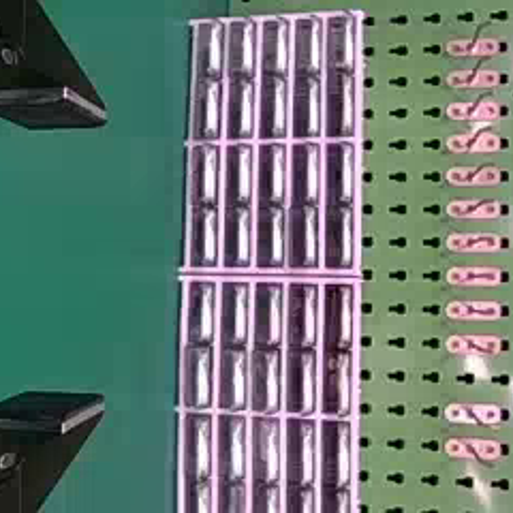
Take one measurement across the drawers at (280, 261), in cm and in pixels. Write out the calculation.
Actual span ≈ 21.9 cm
Edges: (181, 260), (359, 263)
Span in the image = √((359 - 181)² + (263 - 260)²) = 178 px
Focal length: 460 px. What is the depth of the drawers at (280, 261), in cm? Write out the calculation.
Distance from the camera = focal length · actual span / span in the image = 460 · 21.9 / 178 = 56.6 cm
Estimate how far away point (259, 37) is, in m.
0.573
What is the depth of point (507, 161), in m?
0.680
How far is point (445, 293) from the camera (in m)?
0.680
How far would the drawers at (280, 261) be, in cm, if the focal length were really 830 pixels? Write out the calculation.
Distance from the camera = focal length · actual span / span in the image = 830 · 21.9 / 178 = 102.1 cm
